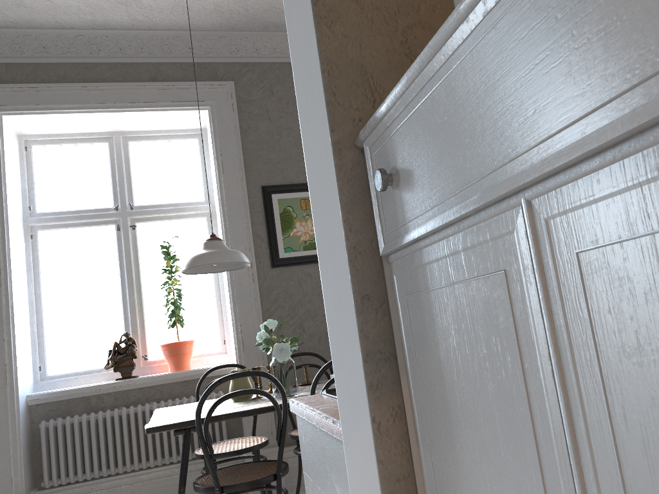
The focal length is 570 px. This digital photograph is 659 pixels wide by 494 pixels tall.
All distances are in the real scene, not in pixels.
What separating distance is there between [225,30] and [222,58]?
22 centimetres

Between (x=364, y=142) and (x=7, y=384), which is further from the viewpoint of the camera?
(x=7, y=384)

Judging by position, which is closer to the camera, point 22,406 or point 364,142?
point 364,142

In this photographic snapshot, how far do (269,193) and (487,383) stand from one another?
381cm

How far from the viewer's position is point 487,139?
476 millimetres

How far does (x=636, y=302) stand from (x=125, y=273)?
14.1ft

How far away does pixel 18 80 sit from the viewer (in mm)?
3894

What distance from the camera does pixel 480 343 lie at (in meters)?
0.53

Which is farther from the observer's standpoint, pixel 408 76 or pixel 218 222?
pixel 218 222

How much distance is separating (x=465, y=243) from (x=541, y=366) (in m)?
0.14

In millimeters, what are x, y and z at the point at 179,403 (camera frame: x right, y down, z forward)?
(-1206, 1085, 3946)

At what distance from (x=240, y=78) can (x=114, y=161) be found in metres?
1.15

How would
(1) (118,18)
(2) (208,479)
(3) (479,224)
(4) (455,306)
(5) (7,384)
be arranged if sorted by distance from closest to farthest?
(3) (479,224) < (4) (455,306) < (2) (208,479) < (5) (7,384) < (1) (118,18)

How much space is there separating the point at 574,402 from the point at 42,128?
453cm

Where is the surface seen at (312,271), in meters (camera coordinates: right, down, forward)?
(-0.31, 0.18, 4.22)

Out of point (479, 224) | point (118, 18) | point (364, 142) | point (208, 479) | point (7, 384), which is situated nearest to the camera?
point (479, 224)

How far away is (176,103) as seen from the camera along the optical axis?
4132mm

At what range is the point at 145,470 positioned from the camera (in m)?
3.84

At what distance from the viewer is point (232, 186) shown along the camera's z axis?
13.6 ft

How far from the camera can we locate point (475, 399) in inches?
21.8

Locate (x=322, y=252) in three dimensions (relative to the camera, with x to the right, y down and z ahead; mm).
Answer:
(-51, 9, 905)

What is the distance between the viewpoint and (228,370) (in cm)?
410

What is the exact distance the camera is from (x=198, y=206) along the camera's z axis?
4443 mm
